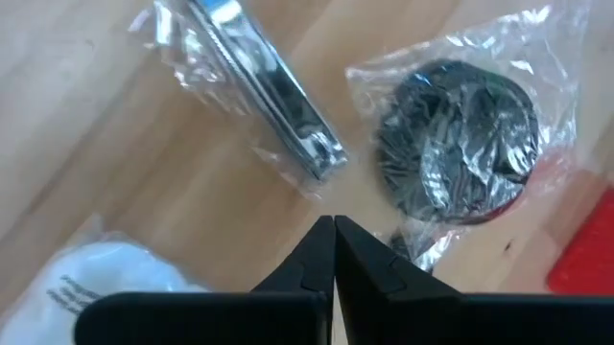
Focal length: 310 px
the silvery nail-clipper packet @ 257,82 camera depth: 103mm
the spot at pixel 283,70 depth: 105mm
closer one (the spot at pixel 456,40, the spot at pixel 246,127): the spot at pixel 246,127
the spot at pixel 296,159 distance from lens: 115mm
